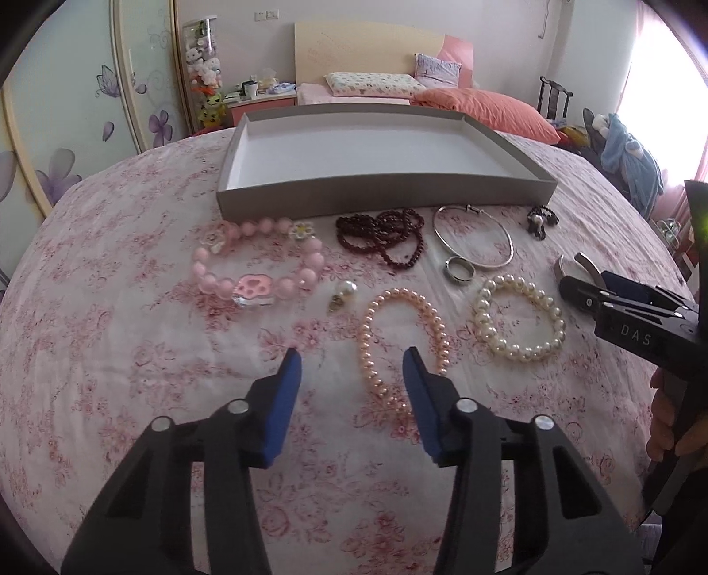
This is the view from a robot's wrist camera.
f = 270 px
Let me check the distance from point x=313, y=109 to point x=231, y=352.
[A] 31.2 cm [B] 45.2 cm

[A]

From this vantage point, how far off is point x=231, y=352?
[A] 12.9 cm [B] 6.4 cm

[A]

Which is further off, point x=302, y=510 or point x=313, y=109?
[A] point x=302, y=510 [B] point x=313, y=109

[B]

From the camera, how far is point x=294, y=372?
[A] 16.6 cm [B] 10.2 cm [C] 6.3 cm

[B]

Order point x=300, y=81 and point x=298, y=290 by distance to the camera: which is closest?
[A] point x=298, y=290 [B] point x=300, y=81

[A]

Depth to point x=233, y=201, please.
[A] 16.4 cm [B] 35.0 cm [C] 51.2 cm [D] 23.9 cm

[A]

